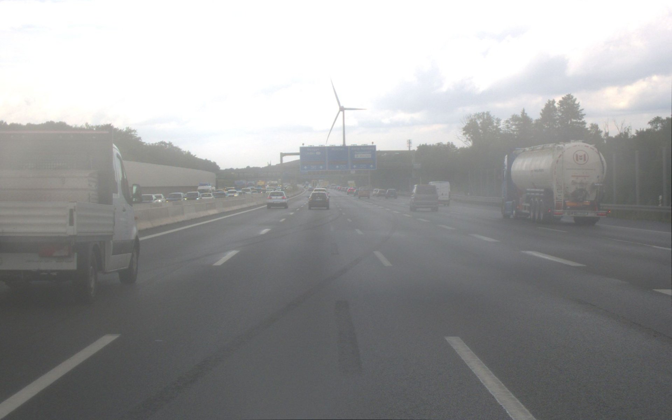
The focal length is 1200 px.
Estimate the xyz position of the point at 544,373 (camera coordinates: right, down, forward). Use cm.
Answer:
(178, 141, 1012)

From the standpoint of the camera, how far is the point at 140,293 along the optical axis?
1770 centimetres

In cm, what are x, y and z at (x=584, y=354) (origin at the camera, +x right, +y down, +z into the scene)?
(234, 137, 1118)

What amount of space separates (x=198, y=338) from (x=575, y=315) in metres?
5.07

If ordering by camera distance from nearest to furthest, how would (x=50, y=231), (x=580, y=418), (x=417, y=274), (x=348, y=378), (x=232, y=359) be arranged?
(x=580, y=418) < (x=348, y=378) < (x=232, y=359) < (x=50, y=231) < (x=417, y=274)

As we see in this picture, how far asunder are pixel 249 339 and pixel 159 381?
2.62m

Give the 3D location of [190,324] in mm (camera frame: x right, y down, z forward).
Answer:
(-1624, 1346, 13630)

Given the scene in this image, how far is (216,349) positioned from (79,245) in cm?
337

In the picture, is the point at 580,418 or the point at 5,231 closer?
the point at 580,418

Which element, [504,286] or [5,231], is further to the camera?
[504,286]

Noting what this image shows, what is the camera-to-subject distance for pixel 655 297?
17269mm

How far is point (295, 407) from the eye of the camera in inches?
335

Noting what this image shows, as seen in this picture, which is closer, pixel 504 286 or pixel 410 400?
pixel 410 400

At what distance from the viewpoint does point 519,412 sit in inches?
329

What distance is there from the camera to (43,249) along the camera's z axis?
42.1ft

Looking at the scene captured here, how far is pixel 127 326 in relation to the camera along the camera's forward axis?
13.3 metres

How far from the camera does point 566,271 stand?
76.9 feet

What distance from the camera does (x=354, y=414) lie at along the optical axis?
823 centimetres

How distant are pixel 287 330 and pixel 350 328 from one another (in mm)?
722

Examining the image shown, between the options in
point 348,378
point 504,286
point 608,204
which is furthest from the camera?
point 608,204

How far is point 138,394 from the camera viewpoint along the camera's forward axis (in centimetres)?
902

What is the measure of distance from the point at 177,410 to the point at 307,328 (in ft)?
16.3

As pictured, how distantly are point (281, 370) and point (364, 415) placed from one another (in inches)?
84.0
